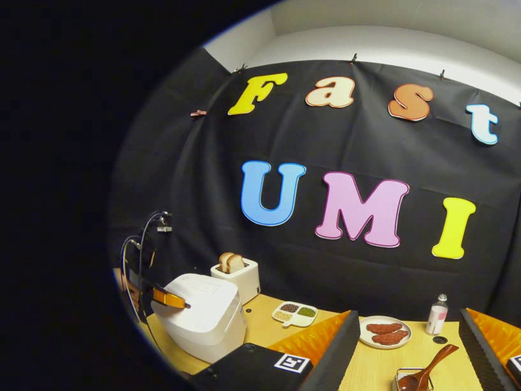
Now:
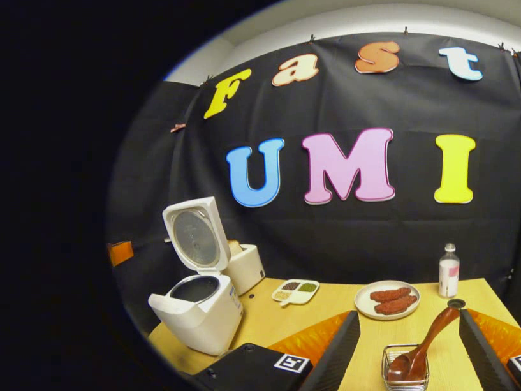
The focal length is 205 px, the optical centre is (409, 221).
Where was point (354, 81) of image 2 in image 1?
[384, 123]
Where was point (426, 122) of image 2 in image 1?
[438, 180]
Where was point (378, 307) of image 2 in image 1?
[375, 337]
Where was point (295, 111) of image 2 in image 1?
[322, 139]
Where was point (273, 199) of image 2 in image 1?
[283, 223]
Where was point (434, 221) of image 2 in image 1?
[427, 271]
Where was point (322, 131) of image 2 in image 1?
[345, 169]
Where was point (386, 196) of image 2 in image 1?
[391, 245]
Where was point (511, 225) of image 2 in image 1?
[489, 279]
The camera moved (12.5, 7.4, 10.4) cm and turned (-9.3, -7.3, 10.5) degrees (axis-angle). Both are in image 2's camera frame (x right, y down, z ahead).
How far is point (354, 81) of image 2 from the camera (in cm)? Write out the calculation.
In image 1: (384, 123)
Lens distortion: too large to triangulate
Depth ≈ 62.9 cm
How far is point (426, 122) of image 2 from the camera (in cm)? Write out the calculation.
In image 1: (438, 180)
Lens distortion: too large to triangulate
Depth ≈ 71.3 cm
